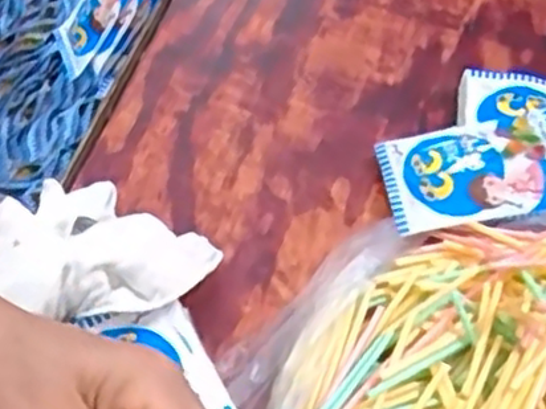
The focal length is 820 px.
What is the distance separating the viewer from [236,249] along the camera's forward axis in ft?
1.50

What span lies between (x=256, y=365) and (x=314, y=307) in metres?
0.04

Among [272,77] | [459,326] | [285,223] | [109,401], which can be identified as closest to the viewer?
[109,401]

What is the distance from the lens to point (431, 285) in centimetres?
42.8

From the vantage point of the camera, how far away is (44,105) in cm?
66.4

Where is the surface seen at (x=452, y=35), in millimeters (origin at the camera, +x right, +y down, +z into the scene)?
(122, -115, 559)

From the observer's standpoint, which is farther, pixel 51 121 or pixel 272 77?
pixel 51 121

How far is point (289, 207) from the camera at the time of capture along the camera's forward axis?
0.47 meters

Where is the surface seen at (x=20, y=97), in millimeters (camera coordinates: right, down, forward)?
(-204, -87, 657)

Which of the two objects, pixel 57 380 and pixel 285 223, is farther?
pixel 285 223

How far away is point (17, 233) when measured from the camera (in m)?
0.42

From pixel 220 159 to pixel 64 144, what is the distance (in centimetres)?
20.6

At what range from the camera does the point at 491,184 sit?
45.7cm

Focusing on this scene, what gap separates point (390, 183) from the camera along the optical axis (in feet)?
1.55

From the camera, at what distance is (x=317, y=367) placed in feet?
1.34

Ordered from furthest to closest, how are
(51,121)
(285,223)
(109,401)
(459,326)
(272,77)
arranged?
(51,121) → (272,77) → (285,223) → (459,326) → (109,401)

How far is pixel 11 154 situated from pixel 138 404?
394 millimetres

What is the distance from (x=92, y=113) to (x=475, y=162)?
323 millimetres

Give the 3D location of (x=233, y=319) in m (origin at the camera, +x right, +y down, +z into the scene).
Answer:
(-0.020, 0.060, 0.431)

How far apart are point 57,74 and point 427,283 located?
15.04 inches

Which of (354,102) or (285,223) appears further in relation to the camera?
(354,102)

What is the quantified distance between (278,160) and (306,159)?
0.02 m

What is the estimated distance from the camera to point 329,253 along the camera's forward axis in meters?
0.45
